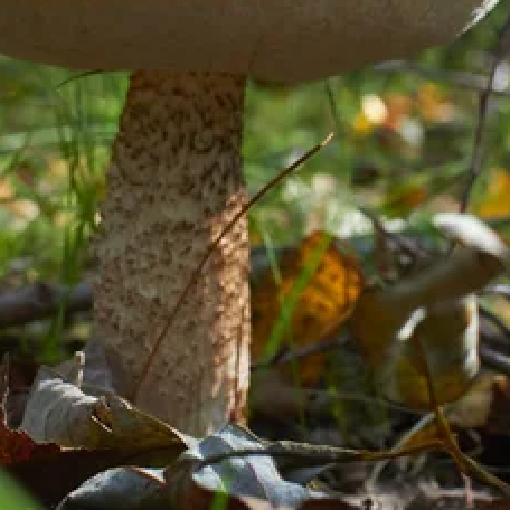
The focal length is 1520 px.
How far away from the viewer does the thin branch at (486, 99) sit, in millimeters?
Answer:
366 mm
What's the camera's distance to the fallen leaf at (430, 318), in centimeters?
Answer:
33.2 cm
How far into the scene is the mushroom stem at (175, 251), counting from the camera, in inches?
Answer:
12.9 in
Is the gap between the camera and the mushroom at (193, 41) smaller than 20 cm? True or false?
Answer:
False
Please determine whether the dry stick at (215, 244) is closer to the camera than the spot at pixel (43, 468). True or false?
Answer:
False
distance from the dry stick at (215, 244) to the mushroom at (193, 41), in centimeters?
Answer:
5.5 cm
